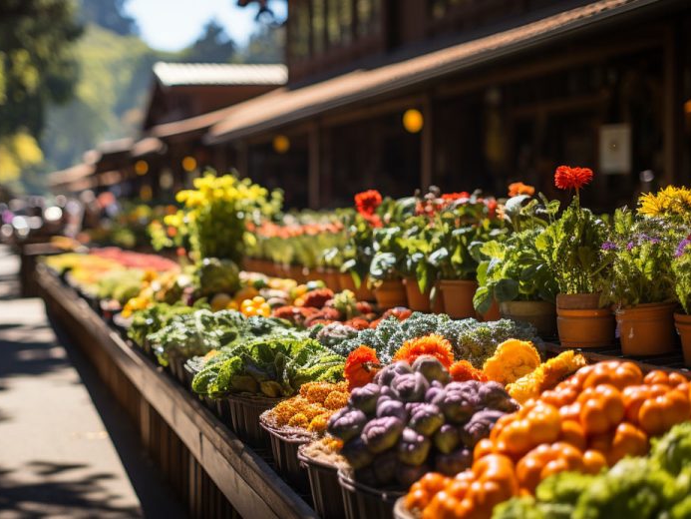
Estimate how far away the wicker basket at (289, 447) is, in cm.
367.4
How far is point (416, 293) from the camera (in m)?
5.71
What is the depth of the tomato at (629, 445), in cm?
259.0
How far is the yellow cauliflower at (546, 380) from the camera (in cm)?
348.0
